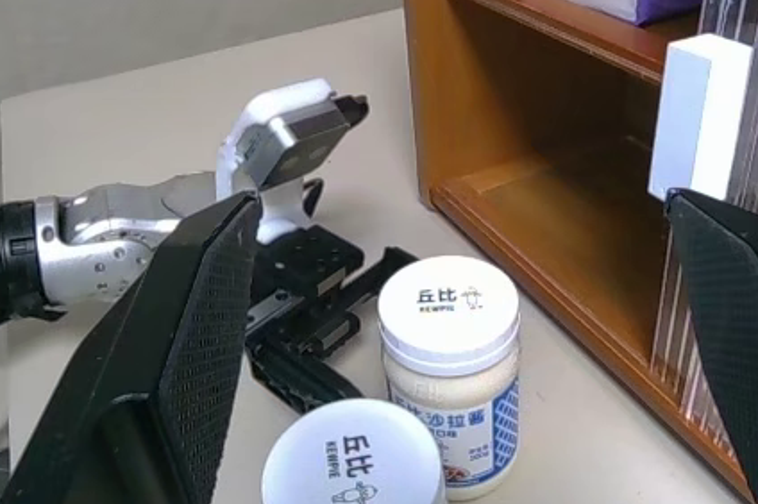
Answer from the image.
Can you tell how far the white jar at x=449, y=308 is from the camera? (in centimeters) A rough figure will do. about 25cm
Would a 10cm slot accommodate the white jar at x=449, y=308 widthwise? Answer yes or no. yes
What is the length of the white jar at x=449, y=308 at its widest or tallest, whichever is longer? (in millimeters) about 93mm
